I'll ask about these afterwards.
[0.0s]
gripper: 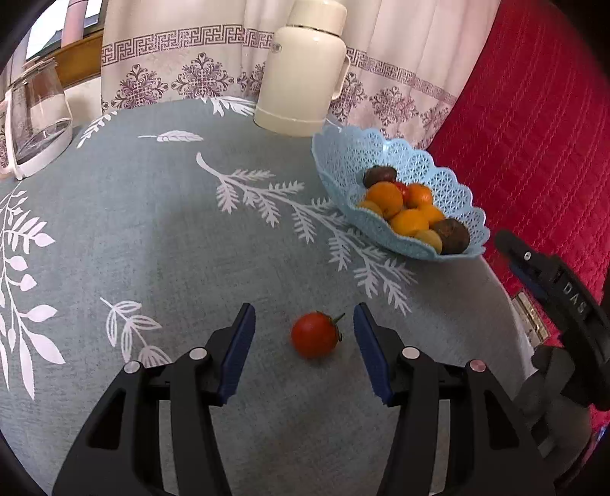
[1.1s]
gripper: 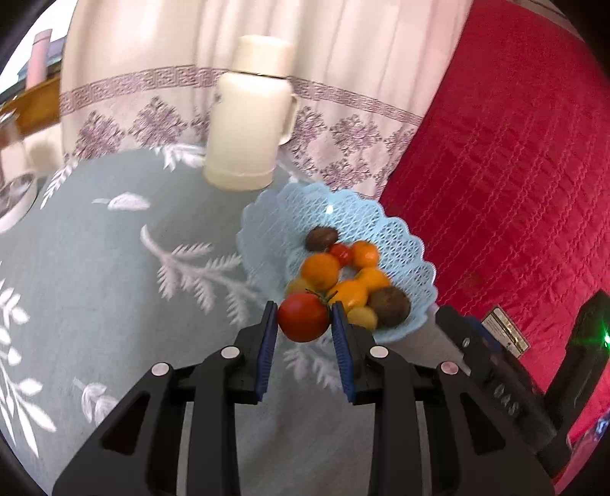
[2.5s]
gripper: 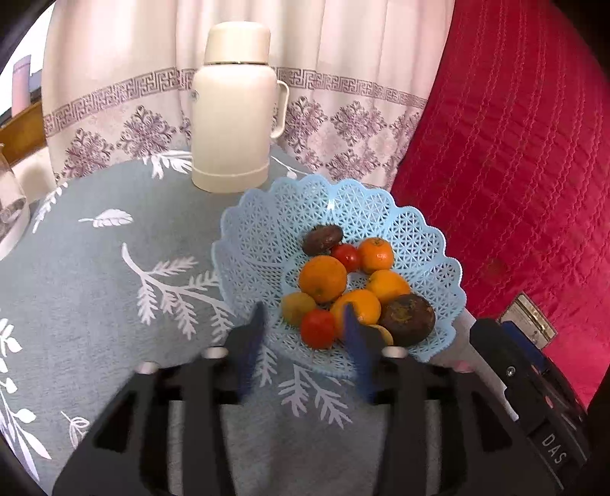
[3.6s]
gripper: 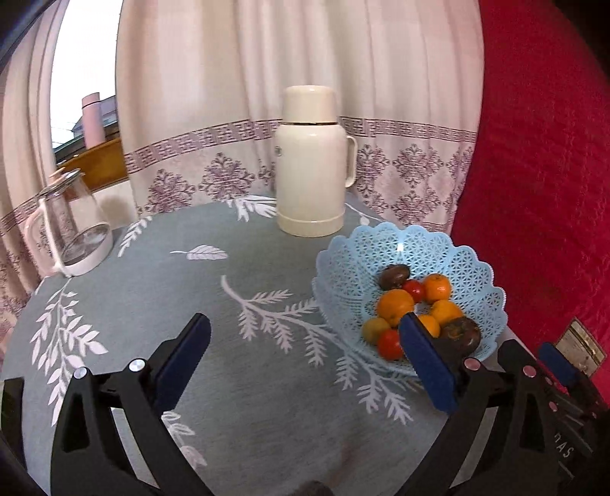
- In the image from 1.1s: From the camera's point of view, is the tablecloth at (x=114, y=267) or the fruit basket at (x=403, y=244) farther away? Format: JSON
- {"value": "fruit basket"}
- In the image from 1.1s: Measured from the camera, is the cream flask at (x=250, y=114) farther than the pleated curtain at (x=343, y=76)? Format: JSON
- {"value": false}
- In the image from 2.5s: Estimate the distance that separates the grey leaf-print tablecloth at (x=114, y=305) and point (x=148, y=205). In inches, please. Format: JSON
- {"value_in": 6.4}
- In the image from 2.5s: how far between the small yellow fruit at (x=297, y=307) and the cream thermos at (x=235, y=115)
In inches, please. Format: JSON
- {"value_in": 9.6}
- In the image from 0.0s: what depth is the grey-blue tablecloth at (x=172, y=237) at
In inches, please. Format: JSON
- {"value_in": 6.6}
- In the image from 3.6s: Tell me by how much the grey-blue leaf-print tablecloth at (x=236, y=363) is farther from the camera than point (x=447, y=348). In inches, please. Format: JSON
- {"value_in": 5.1}
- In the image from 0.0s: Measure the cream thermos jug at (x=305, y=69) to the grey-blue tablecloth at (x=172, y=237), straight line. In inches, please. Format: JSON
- {"value_in": 11.6}
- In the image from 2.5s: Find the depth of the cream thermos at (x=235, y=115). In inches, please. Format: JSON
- {"value_in": 10.0}
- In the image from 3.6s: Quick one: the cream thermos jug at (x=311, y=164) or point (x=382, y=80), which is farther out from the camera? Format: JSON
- {"value": "point (x=382, y=80)"}
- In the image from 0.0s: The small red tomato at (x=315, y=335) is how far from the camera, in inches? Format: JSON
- {"value_in": 4.8}
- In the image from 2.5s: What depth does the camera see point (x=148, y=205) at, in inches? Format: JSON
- {"value_in": 10.6}
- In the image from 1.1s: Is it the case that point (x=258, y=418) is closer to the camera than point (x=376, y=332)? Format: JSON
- {"value": true}
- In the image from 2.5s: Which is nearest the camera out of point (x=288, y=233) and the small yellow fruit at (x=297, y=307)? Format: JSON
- {"value": "small yellow fruit at (x=297, y=307)"}
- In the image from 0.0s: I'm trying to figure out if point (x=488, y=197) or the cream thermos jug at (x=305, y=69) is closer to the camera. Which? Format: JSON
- {"value": "cream thermos jug at (x=305, y=69)"}
